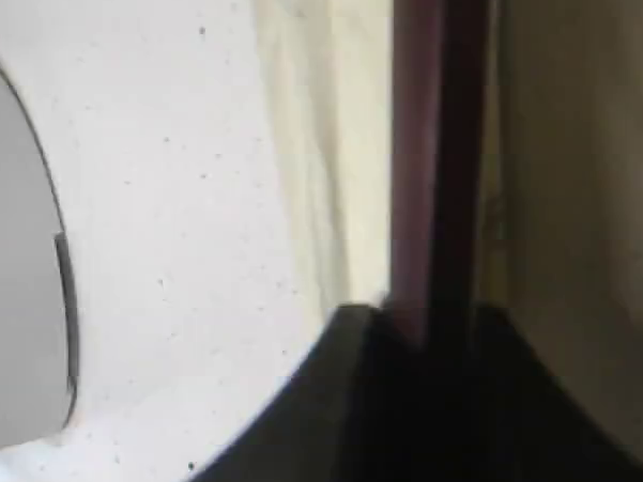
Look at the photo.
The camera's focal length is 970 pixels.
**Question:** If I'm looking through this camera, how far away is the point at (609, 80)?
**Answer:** 11.4cm

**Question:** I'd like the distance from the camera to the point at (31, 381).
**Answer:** 33.6cm

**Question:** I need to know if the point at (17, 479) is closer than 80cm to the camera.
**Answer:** yes

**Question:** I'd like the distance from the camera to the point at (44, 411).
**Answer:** 35.0cm

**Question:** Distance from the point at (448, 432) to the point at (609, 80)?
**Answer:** 4.7cm

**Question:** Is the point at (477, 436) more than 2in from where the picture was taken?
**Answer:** yes

